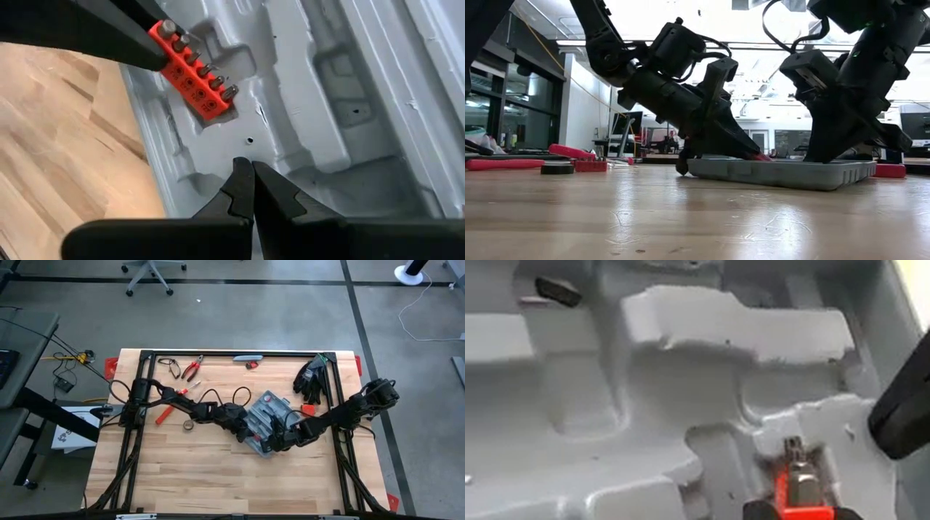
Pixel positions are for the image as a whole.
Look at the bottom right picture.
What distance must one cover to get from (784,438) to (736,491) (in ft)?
0.064

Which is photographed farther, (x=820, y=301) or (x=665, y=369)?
(x=820, y=301)

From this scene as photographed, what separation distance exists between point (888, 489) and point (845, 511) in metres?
0.068

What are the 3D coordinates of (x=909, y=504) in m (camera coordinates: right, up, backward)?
(0.076, -0.041, -0.194)

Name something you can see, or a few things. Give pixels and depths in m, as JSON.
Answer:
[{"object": "tool case", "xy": [499, 414], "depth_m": 0.103}]

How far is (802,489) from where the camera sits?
0.113m

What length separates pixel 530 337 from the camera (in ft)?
0.357

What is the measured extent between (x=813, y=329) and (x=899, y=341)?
43 mm

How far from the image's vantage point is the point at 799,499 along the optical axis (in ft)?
0.361

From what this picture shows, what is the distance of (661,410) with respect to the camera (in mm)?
127

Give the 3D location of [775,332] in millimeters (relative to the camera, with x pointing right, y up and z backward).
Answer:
(21, 15, -152)

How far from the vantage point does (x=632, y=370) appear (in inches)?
4.86

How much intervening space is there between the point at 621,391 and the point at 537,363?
0.063ft

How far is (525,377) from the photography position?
10.9cm

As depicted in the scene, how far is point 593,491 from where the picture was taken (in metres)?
0.105

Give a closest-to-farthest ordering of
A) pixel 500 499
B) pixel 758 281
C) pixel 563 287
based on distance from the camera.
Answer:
pixel 500 499 < pixel 563 287 < pixel 758 281

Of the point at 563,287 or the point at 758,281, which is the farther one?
the point at 758,281

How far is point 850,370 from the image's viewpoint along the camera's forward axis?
18.5 cm
